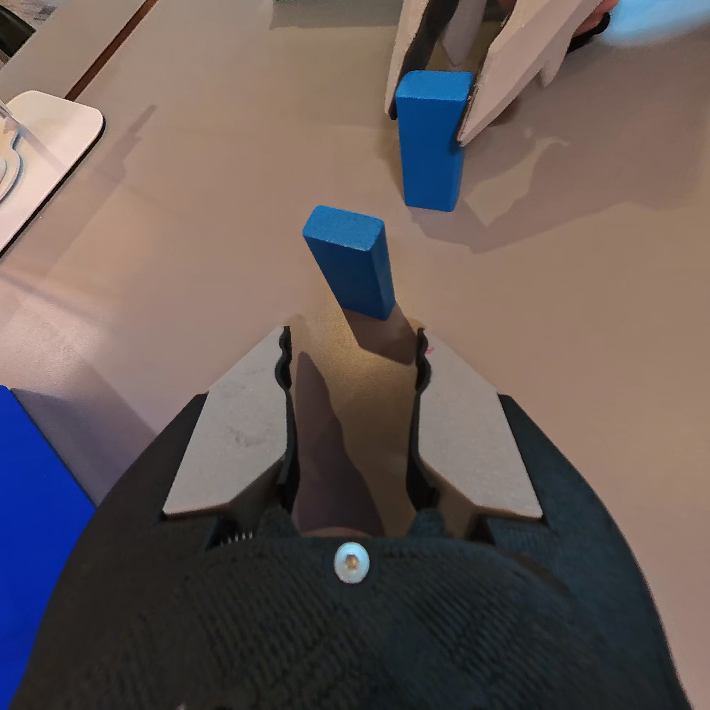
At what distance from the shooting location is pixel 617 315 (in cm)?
13.7

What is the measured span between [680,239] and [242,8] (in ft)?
1.320

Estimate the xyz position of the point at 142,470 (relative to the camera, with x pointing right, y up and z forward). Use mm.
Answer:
(-49, -27, 68)

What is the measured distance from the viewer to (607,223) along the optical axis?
0.150m

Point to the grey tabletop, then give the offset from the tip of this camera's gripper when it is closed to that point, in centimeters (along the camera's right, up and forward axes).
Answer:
[192,230], offset (-11.5, 7.4, 6.0)

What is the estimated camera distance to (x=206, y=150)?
23.4 cm

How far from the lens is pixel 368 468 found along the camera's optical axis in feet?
0.465

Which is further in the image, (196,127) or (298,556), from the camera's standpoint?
(196,127)

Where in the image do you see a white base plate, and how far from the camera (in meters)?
(46, 138), 0.282 meters

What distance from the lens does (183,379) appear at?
0.178 meters

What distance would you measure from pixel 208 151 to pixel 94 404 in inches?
7.93

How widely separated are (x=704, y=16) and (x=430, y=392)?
0.284m

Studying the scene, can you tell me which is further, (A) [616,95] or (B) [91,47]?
(B) [91,47]

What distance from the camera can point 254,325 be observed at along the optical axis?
0.585ft

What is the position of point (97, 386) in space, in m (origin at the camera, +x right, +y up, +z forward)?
(-0.164, -0.020, 0.190)

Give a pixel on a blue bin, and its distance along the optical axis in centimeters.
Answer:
(23, 499), 13.5 centimeters

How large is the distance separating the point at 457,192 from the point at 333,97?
137 millimetres

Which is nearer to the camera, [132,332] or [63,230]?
[132,332]

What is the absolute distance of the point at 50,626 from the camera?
0.150 feet

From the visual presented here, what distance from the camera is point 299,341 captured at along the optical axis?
16.9 cm
